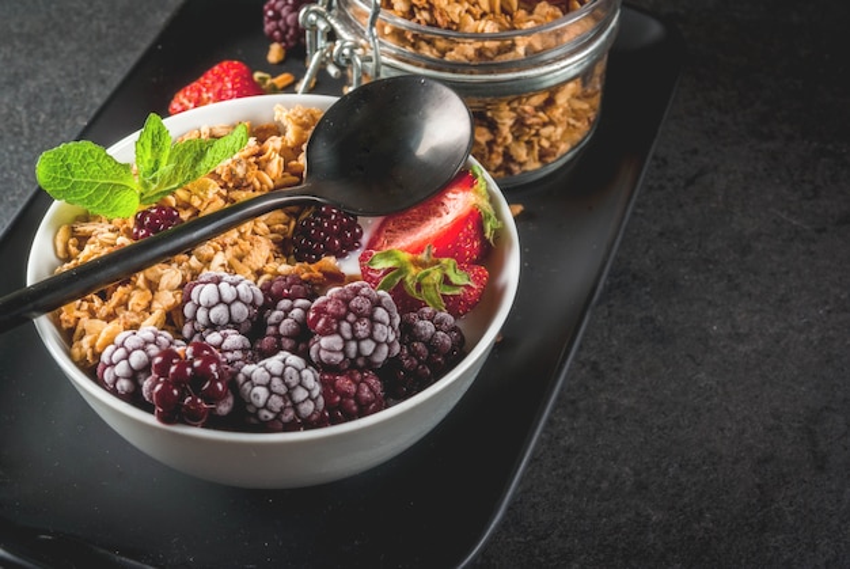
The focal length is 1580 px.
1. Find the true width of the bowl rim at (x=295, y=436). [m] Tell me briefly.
About 0.118 m across.
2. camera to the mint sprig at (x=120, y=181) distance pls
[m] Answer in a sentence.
It's roughly 0.409 m from the lens.
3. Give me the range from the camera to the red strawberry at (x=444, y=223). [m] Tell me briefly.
0.422 m or so.
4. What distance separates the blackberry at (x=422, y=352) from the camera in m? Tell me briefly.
Around 0.389 m.
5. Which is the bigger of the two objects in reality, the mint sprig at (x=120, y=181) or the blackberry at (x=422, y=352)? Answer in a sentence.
I think the mint sprig.
